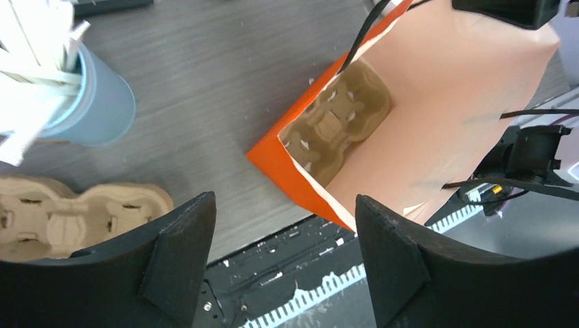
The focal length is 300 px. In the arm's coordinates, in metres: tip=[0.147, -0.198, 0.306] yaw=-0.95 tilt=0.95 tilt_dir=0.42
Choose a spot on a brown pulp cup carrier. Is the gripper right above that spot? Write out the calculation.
Brown pulp cup carrier: at (57, 221)
Where the gripper would land: (233, 186)
Error right in the image ~ -0.194 m
Error up in the image ~ -0.034 m
Image right, in the arm's axes = (cos(yaw), sin(yaw)) = (cos(-0.95), sin(-0.95)) = (0.582, -0.813)
Image up, in the arm's axes = (-sin(yaw), cos(yaw)) = (0.813, 0.582)
Move = error right * image right + error up * image up = -0.194 * (0.582, -0.813) + (-0.034) * (0.813, 0.582) = (-0.141, 0.138) m
Target = tip + move = (0.147, -0.198) + (-0.141, 0.138) = (0.006, -0.060) m
Length of the move = sqrt((-0.141)**2 + 0.138**2) = 0.197 m
Lined up (within 0.02 m)? 0.197 >= 0.02, so no
